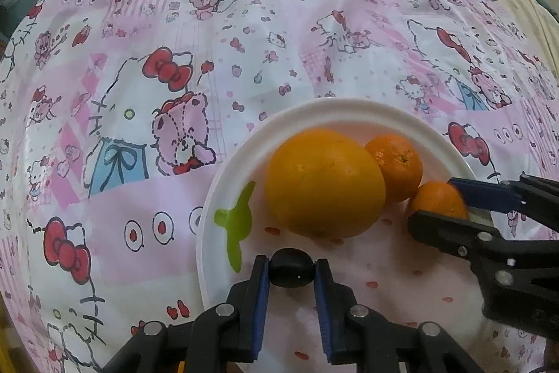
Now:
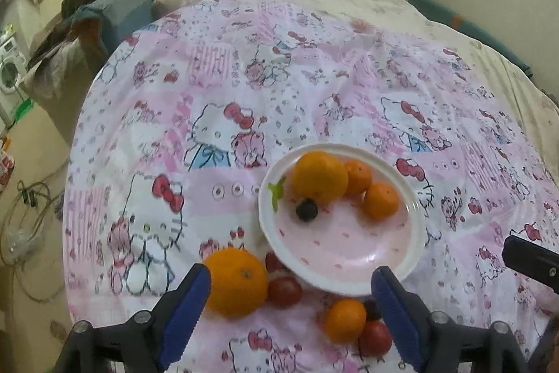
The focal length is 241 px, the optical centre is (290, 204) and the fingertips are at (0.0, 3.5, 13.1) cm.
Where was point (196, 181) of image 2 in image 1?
[99, 218]
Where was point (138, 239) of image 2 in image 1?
[54, 330]
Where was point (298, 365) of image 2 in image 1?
out of view
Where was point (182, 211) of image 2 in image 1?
[92, 277]
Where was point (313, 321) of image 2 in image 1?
out of view
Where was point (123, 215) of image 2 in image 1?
[31, 292]
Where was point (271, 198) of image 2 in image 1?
[225, 242]
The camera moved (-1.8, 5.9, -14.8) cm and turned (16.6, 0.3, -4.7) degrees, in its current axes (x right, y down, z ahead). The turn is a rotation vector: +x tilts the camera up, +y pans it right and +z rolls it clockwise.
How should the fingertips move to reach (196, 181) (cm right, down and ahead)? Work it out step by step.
In image 1: (99, 218)
Lens distortion: too large to triangulate
Estimated depth ≈ 26.0 cm
Right of the camera ≈ -10.7 cm
Down from the camera ≈ -2.7 cm
From the fingertips = (right, down, depth) - fingertips = (-10.7, -2.7, 26.0) - (0.0, 3.5, 13.1) = (-10.7, -6.2, 12.9) cm
Between the fingers? no
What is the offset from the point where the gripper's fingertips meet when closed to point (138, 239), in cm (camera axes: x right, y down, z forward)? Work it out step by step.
In image 1: (54, 330)
Lens distortion: too large to triangulate
Estimated depth ≈ 20.4 cm
Right of the camera ≈ -15.1 cm
Down from the camera ≈ 3.5 cm
From the fingertips = (right, down, depth) - fingertips = (-15.1, 3.5, 20.4) - (0.0, 3.5, 13.1) = (-15.1, 0.0, 7.3) cm
Between the fingers? no
